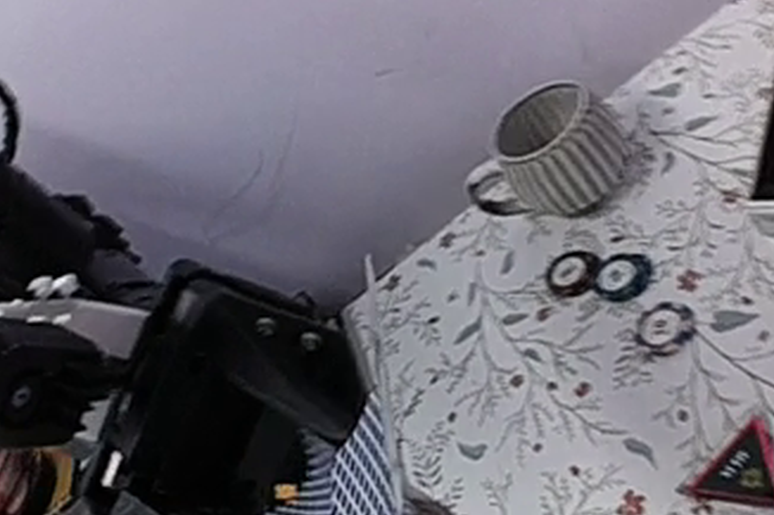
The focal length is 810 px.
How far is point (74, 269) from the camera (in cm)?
31.8
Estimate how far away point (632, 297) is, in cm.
55.6
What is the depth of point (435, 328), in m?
0.666
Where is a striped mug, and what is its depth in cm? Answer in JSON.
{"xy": [563, 148], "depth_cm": 57.9}
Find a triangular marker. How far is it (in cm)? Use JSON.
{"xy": [741, 475], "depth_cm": 42.8}
